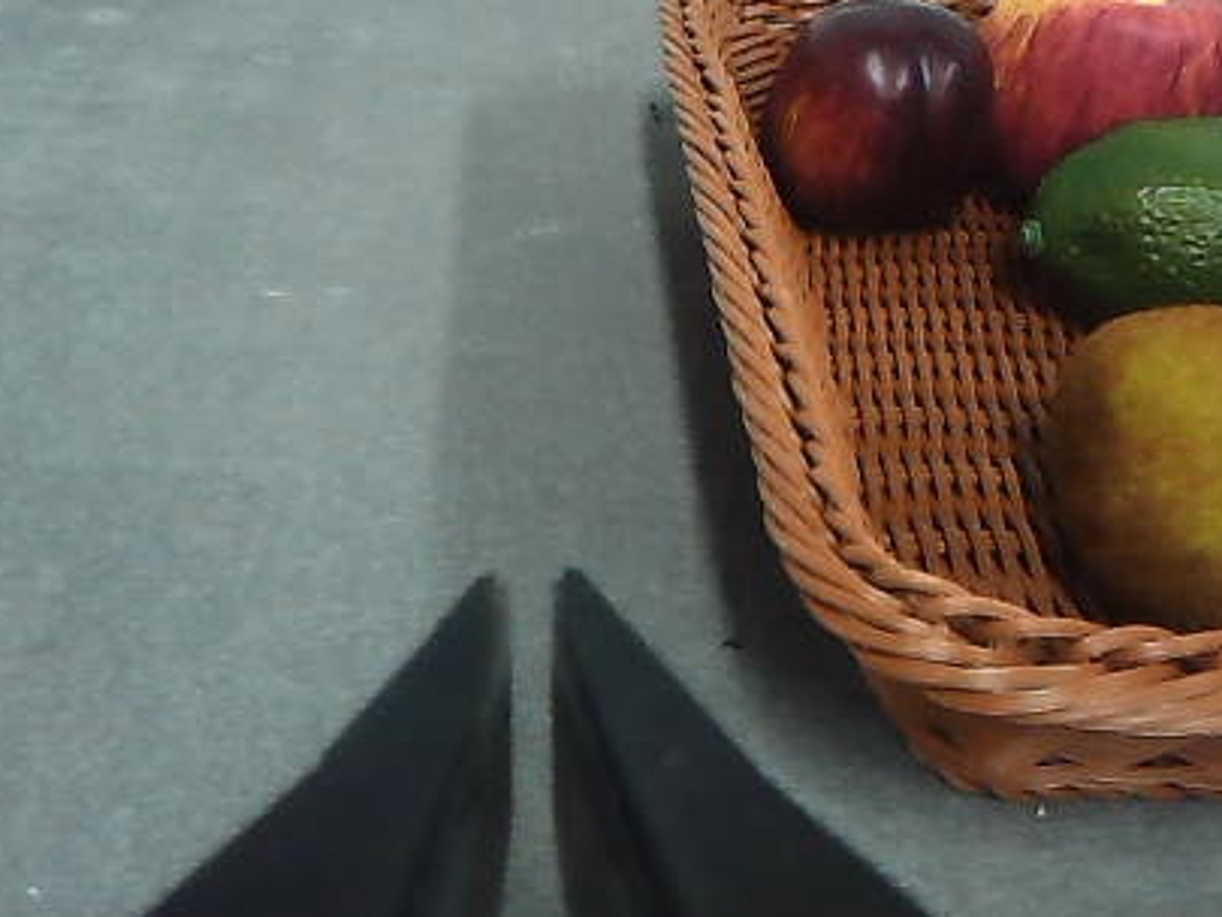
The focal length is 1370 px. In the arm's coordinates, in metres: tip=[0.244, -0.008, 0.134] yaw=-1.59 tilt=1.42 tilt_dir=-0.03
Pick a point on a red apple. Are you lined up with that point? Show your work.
Red apple: at (1108, 52)
Going straight down, the gripper lands: below the image
Gap right in the image: about 0.154 m
Gap up in the image: about 0.255 m
Image right, in the arm's axes = (cos(yaw), sin(yaw)) = (cos(-1.59), sin(-1.59)) = (-0.019, -1.000)
Image up, in the arm's axes = (-sin(yaw), cos(yaw)) = (1.000, -0.019)
Move = gap right * image right + gap up * image up = 0.154 * (-0.019, -1.000) + 0.255 * (1.000, -0.019) = (0.252, -0.159) m
New position = tip + move = (0.244, -0.008) + (0.252, -0.159) = (0.496, -0.167) m
Distance to move = sqrt(0.252^2 + (-0.159)^2) = 0.298 m
Lined up (within 0.02 m)? 0.298 >= 0.02, so no
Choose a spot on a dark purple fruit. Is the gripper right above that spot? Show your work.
Dark purple fruit: at (876, 110)
Going straight down, the gripper lands: below the image
Gap right in the image: about 0.092 m
Gap up in the image: about 0.247 m
Image right, in the arm's axes = (cos(yaw), sin(yaw)) = (cos(-1.59), sin(-1.59)) = (-0.019, -1.000)
Image up, in the arm's axes = (-sin(yaw), cos(yaw)) = (1.000, -0.019)
Move = gap right * image right + gap up * image up = 0.092 * (-0.019, -1.000) + 0.247 * (1.000, -0.019) = (0.245, -0.097) m
New position = tip + move = (0.244, -0.008) + (0.245, -0.097) = (0.489, -0.105) m
Distance to move = sqrt(0.245^2 + (-0.097)^2) = 0.264 m
Lined up (within 0.02 m)? 0.264 >= 0.02, so no
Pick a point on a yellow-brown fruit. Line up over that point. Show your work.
Yellow-brown fruit: at (1220, 469)
Going straight down, the gripper lands: below the image
Gap right in the image: about 0.128 m
Gap up in the image: about 0.111 m
Image right, in the arm's axes = (cos(yaw), sin(yaw)) = (cos(-1.59), sin(-1.59)) = (-0.019, -1.000)
Image up, in the arm's axes = (-sin(yaw), cos(yaw)) = (1.000, -0.019)
Move = gap right * image right + gap up * image up = 0.128 * (-0.019, -1.000) + 0.111 * (1.000, -0.019) = (0.109, -0.130) m
New position = tip + move = (0.244, -0.008) + (0.109, -0.130) = (0.353, -0.138) m
Distance to move = sqrt(0.109^2 + (-0.130)^2) = 0.170 m
Lined up to begin with (within 0.02 m)? 0.170 >= 0.02, so no
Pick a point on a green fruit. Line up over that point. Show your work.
Green fruit: at (1199, 212)
Going straight down, the gripper lands: below the image
Gap right in the image: about 0.159 m
Gap up in the image: about 0.199 m
Image right, in the arm's axes = (cos(yaw), sin(yaw)) = (cos(-1.59), sin(-1.59)) = (-0.019, -1.000)
Image up, in the arm's axes = (-sin(yaw), cos(yaw)) = (1.000, -0.019)
Move = gap right * image right + gap up * image up = 0.159 * (-0.019, -1.000) + 0.199 * (1.000, -0.019) = (0.196, -0.163) m
New position = tip + move = (0.244, -0.008) + (0.196, -0.163) = (0.440, -0.171) m
Distance to move = sqrt(0.196^2 + (-0.163)^2) = 0.255 m
Lined up to begin with (within 0.02 m)? 0.255 >= 0.02, so no
